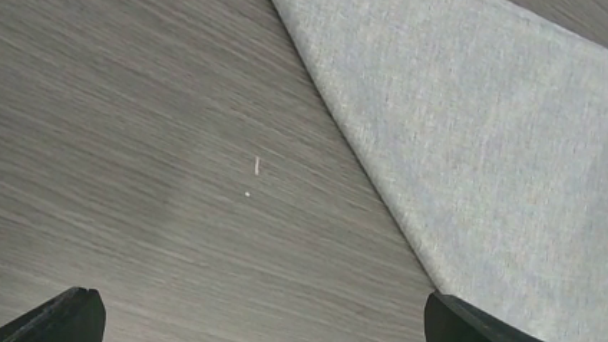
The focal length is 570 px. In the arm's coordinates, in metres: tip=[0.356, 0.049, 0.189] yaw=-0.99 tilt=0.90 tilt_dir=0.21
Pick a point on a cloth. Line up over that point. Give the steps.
Cloth: at (529, 155)
Where the gripper would land: (133, 247)
Gap right in the picture ~ 0.294 m
Gap up in the picture ~ 0.060 m
Picture right, in the arm's axes = (cos(yaw), sin(yaw)) = (cos(-0.99), sin(-0.99)) = (0.549, -0.836)
Picture up, in the arm's axes = (-sin(yaw), cos(yaw)) = (0.836, 0.549)
Move = gap right * picture right + gap up * picture up = 0.294 * (0.549, -0.836) + 0.060 * (0.836, 0.549) = (0.212, -0.213) m
New position = tip + move = (0.356, 0.049) + (0.212, -0.213) = (0.568, -0.164) m
Distance to move = sqrt(0.212**2 + (-0.213)**2) = 0.301 m
Lined up to begin with (within 0.02 m)? 0.301 >= 0.02, so no
